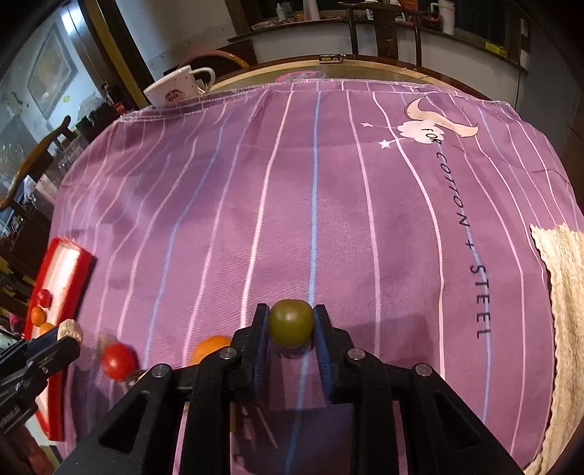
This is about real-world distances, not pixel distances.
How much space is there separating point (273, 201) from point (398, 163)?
0.385 feet

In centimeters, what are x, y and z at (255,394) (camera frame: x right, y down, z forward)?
(-1.1, 4.8, 6.4)

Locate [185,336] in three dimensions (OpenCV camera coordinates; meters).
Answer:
(-0.074, 0.061, 0.142)

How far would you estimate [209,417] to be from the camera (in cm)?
4.7

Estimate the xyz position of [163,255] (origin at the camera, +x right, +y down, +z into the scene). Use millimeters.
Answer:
(-113, 4, 181)

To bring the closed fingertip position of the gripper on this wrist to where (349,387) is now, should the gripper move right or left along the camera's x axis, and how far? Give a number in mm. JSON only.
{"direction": "right", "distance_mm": 20}

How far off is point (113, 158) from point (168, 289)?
0.360 m

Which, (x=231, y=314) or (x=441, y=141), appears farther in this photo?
(x=441, y=141)

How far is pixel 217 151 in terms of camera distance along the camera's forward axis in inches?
9.56

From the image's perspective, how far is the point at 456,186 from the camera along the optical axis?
151 millimetres

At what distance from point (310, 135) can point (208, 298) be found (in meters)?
0.198

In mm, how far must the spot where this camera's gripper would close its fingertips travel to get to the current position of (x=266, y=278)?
33

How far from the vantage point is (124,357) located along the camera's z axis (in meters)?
0.127

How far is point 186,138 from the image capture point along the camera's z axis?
295mm

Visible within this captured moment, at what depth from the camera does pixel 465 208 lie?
0.464 feet

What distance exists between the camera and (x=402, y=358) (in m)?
0.107

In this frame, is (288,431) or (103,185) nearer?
(288,431)

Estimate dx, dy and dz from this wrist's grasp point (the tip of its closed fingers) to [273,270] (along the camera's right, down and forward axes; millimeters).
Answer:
(-11, -24, 25)

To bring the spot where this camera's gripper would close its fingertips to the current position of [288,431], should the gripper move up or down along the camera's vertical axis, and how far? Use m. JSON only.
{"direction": "down", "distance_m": 0.069}

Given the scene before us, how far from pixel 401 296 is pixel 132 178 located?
0.372 m

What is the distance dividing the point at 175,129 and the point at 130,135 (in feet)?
0.334

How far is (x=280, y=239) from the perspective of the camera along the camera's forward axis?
16.5 centimetres

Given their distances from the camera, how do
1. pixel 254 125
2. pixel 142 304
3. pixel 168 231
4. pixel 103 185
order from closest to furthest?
pixel 142 304 → pixel 168 231 → pixel 254 125 → pixel 103 185

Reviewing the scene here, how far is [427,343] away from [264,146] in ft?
0.765

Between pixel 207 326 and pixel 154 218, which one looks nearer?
pixel 207 326

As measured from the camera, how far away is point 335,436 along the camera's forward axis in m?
0.094

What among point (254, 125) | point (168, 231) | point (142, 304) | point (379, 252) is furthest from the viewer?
point (254, 125)
